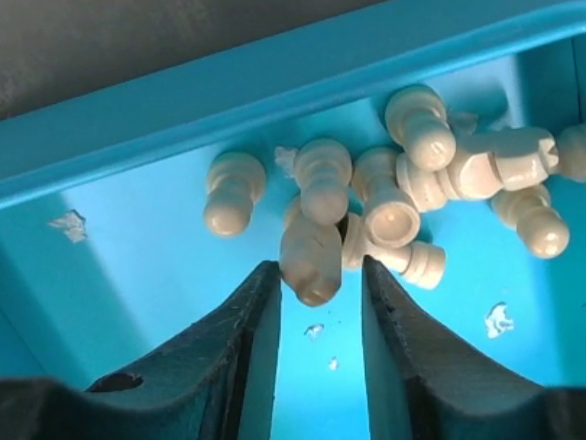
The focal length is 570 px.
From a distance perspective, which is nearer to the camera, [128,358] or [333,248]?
[333,248]

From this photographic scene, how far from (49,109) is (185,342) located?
0.293 feet

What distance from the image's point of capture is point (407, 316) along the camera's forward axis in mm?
104

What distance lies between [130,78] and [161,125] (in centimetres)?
5.4

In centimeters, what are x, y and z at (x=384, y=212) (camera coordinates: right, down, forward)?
(2.2, -0.2, 13.2)

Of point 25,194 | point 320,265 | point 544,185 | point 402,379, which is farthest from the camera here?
point 544,185

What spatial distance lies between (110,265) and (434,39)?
0.404ft

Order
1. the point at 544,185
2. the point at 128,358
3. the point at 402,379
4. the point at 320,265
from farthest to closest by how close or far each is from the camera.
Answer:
the point at 128,358 > the point at 544,185 > the point at 320,265 > the point at 402,379

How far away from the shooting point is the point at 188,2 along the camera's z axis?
0.465 ft

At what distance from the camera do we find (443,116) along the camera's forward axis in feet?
0.459

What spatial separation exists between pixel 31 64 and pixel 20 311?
0.080 metres

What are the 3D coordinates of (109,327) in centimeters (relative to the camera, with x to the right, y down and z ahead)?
(-5.9, 3.5, 19.0)

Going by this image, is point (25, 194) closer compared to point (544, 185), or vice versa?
point (25, 194)

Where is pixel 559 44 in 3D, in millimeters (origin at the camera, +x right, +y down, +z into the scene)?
(69, -46, 140)

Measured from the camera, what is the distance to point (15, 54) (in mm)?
149

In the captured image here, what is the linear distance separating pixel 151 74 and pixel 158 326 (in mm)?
83

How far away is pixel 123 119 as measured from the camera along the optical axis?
11.7cm

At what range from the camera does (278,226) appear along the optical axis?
17.0 cm

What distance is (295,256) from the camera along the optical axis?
138 mm

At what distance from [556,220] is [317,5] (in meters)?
0.082

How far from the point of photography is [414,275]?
160 millimetres

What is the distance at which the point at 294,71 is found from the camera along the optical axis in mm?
108

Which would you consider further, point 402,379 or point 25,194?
point 25,194
